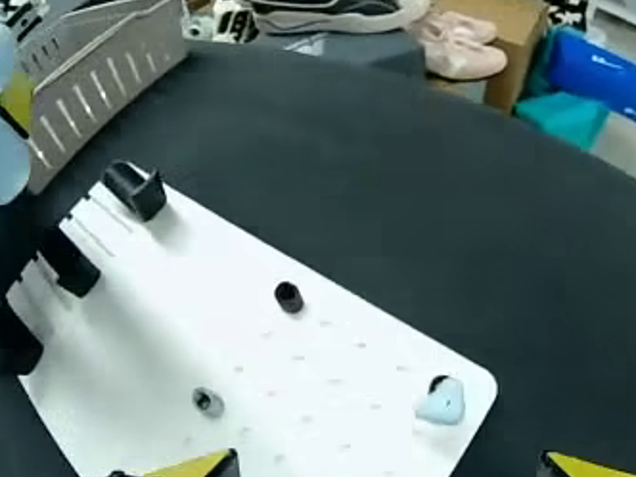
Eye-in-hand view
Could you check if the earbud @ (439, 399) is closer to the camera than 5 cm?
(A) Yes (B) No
B

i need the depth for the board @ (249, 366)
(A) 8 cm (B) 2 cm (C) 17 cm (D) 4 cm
C

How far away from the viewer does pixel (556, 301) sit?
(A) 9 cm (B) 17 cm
B

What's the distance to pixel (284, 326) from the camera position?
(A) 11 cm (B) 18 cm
B

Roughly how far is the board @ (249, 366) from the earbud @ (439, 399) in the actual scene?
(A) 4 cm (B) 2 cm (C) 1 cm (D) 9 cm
D

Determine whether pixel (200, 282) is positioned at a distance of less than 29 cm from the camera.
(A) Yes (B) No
A

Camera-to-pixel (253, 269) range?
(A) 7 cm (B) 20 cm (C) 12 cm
B

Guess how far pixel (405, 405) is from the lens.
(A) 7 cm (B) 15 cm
B

